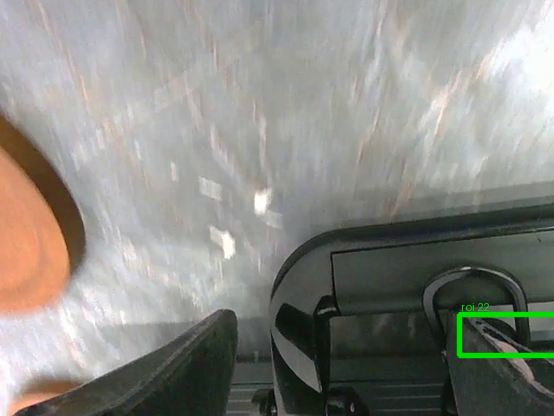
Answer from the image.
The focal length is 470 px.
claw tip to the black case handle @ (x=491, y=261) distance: 4.9cm
